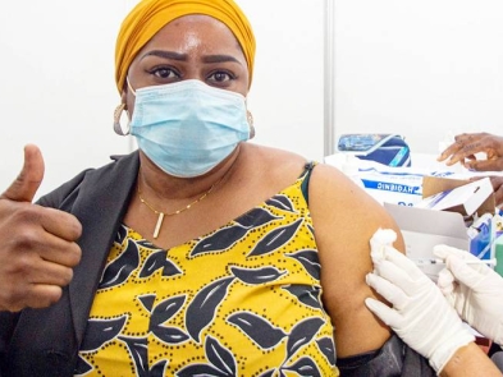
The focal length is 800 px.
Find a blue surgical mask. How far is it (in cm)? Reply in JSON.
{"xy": [188, 125], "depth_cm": 90.8}
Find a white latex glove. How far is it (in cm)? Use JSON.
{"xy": [488, 302], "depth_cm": 99.1}
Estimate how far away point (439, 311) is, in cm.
92.2
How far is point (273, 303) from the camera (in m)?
0.867
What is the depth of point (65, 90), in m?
1.568
